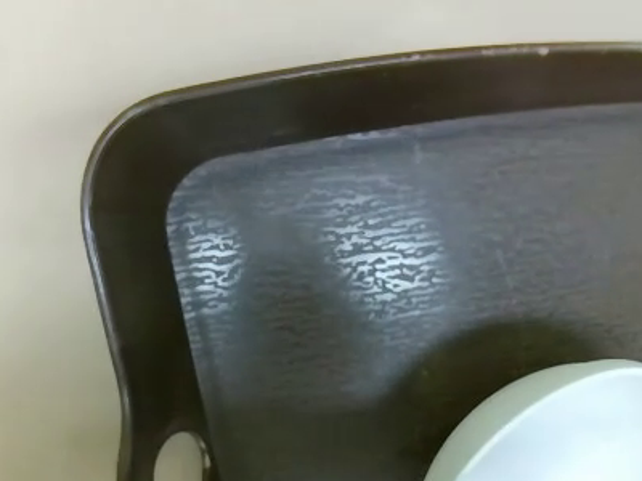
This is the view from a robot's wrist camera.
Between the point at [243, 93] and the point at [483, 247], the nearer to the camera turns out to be the point at [243, 93].
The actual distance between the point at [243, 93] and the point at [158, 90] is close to 3.0 centimeters.
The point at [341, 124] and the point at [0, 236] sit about 11.0 centimeters from each other.
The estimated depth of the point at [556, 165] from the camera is 19.8 centimeters.
